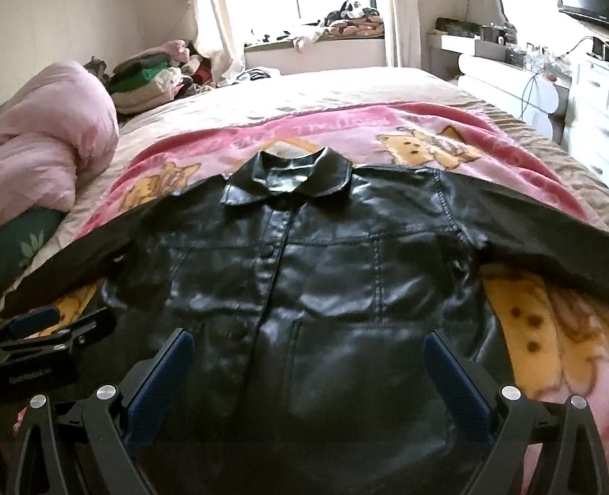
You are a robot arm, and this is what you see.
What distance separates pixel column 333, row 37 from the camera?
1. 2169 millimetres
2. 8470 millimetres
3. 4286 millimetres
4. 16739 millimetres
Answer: 1. 2169 millimetres
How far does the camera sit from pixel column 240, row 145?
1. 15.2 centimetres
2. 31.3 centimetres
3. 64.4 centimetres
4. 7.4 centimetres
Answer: 3. 64.4 centimetres
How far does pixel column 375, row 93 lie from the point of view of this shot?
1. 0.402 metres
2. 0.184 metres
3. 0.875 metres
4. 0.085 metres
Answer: 3. 0.875 metres
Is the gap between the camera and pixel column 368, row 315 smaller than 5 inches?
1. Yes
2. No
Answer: 2. No
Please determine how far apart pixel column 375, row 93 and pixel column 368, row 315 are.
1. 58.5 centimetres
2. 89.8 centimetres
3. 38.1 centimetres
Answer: 2. 89.8 centimetres
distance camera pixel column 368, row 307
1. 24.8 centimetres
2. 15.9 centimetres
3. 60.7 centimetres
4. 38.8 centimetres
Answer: 1. 24.8 centimetres
